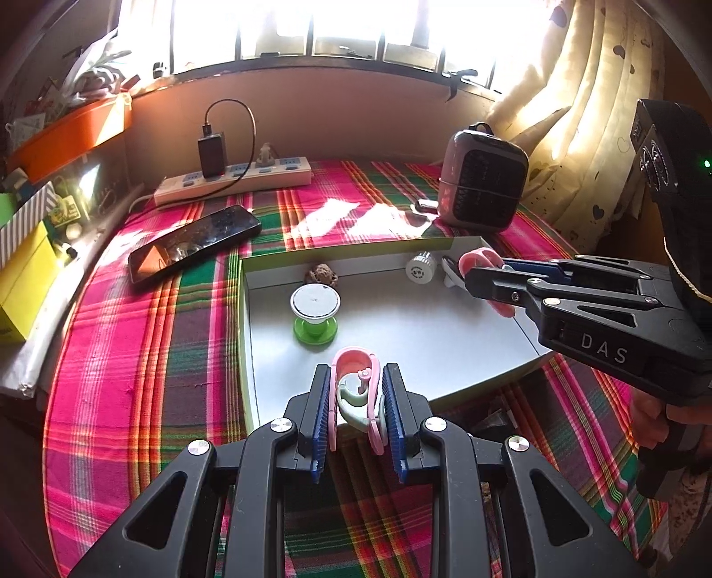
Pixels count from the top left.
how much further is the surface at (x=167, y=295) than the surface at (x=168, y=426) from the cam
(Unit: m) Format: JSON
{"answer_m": 0.074}
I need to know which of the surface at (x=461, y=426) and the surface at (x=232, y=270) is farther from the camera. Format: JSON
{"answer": "surface at (x=232, y=270)"}
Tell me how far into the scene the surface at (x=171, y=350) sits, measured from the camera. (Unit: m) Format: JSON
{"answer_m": 0.180}
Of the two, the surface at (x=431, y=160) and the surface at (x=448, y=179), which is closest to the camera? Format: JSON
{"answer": "surface at (x=448, y=179)"}
